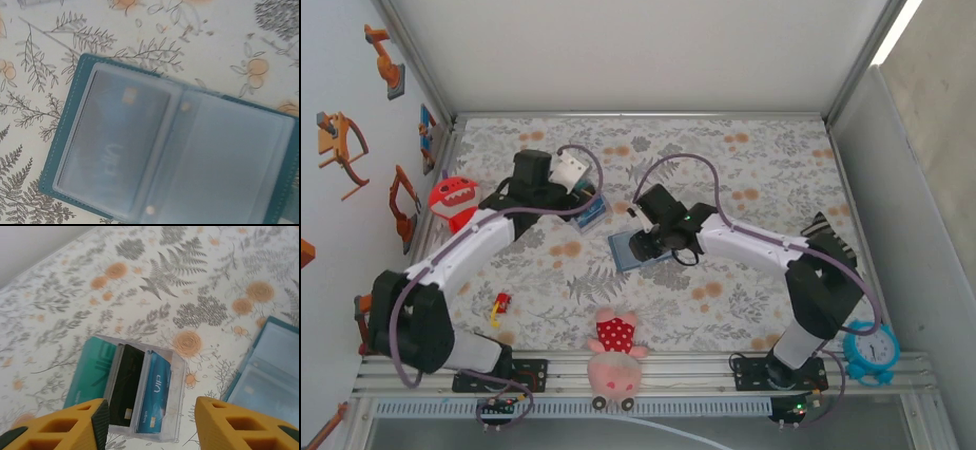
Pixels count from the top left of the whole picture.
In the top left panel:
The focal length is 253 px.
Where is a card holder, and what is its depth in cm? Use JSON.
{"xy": [172, 155], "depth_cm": 16.5}
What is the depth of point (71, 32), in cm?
18.5
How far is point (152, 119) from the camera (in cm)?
16.7
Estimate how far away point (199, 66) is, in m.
0.172
